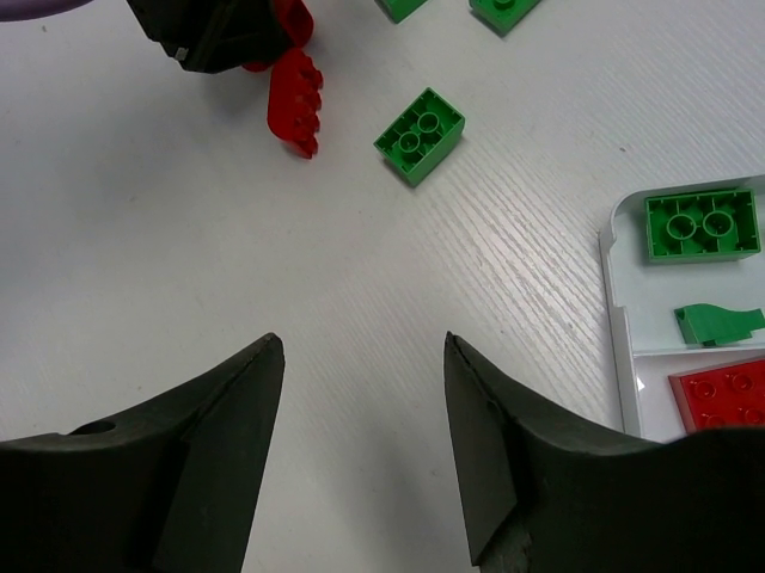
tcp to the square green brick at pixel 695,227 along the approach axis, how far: 9.2 centimeters
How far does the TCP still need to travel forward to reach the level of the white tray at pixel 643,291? 8.0 centimeters
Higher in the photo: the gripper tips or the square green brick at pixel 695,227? The square green brick at pixel 695,227
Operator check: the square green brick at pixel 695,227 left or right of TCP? Right
